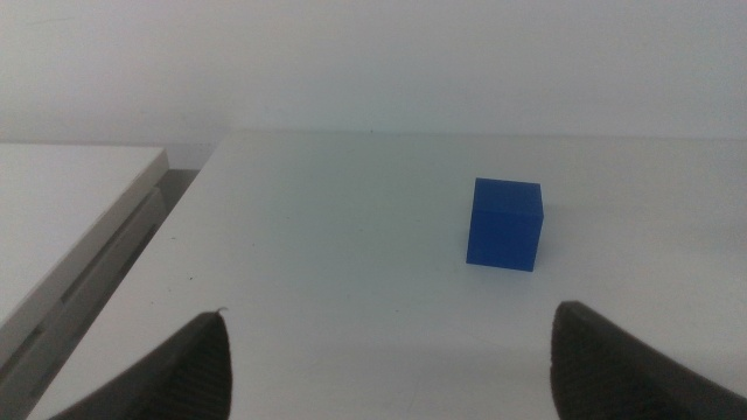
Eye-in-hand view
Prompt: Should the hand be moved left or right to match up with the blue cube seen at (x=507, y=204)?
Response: Right.

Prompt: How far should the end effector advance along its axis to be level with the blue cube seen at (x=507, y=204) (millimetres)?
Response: 263 mm.

